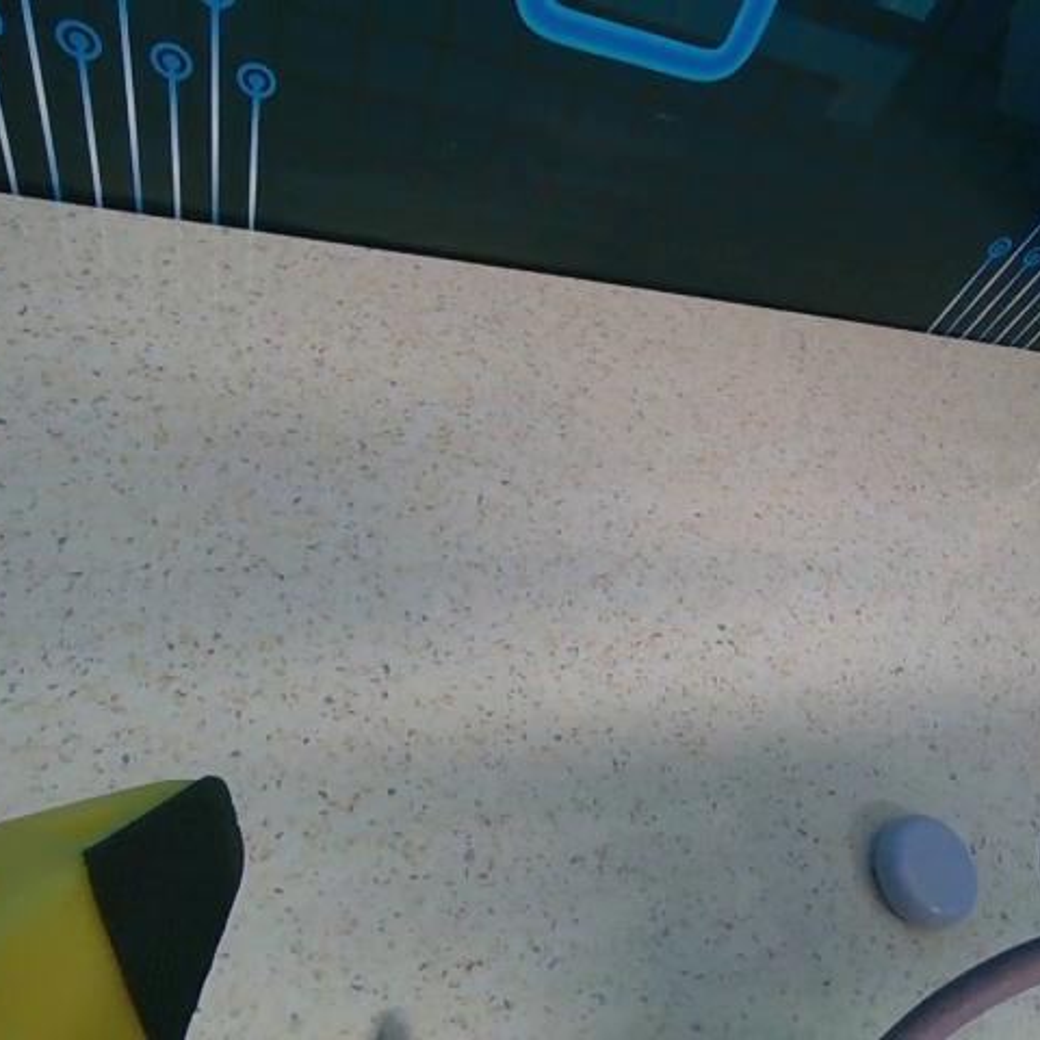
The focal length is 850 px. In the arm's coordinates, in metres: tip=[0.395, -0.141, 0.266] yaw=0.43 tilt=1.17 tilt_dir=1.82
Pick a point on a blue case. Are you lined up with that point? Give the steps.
Blue case: pixel (924, 869)
Where the gripper would land if lowered straight down: below the picture
Offset right in the picture ≈ 0.235 m
Offset up in the picture ≈ 0.080 m
Picture right, in the arm's axes = (cos(yaw), sin(yaw)) = (cos(0.43), sin(0.43)) = (0.909, 0.417)
Picture up, in the arm's axes = (-sin(yaw), cos(yaw)) = (-0.417, 0.909)
Move = offset right × picture right + offset up × picture up = 0.235 × (0.909, 0.417) + 0.080 × (-0.417, 0.909) = (0.180, 0.171) m
New position = tip + move = (0.395, -0.141) + (0.180, 0.171) = (0.575, 0.030) m
Length of the move = √(0.180² + 0.171²) = 0.248 m
Lined up (within 0.02 m)? 0.248 ≥ 0.02, so no
